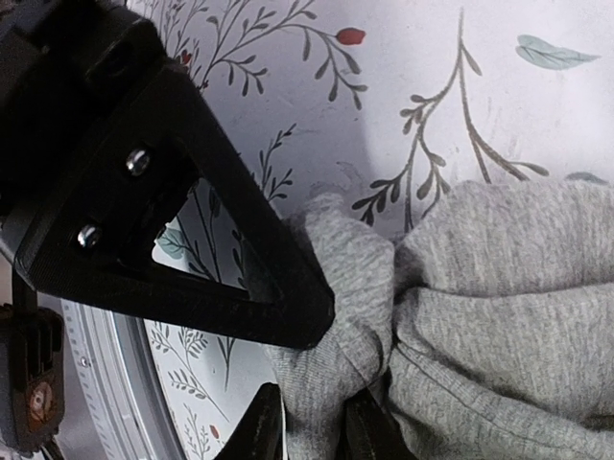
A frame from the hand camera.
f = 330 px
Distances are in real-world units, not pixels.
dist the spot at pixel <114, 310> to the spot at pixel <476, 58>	12 cm
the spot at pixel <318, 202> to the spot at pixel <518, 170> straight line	6 cm
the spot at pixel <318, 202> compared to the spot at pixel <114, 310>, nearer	the spot at pixel <114, 310>
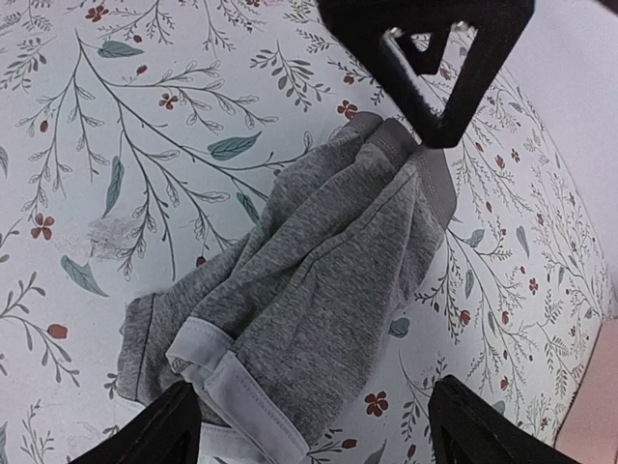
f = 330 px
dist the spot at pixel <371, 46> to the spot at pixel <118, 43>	18 cm
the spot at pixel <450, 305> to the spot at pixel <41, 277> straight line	25 cm
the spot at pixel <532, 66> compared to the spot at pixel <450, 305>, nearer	the spot at pixel <450, 305>
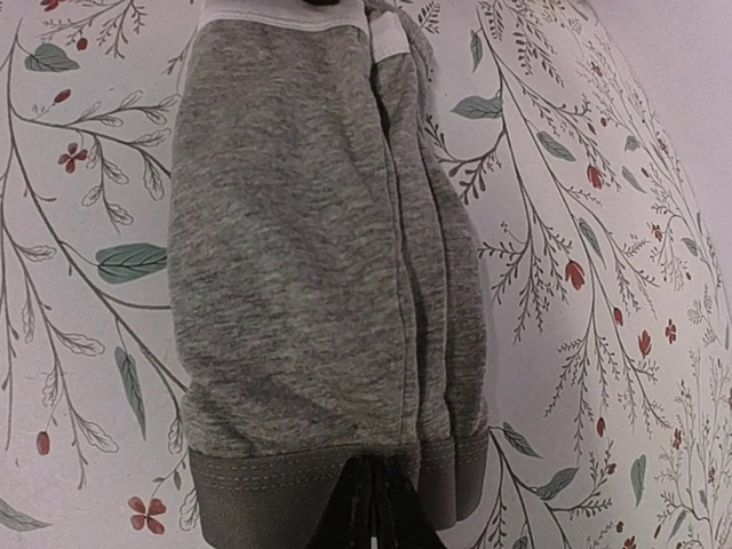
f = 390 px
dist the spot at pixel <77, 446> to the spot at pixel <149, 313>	5 cm
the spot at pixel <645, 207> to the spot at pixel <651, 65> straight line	18 cm
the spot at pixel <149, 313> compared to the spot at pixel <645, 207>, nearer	the spot at pixel <149, 313>
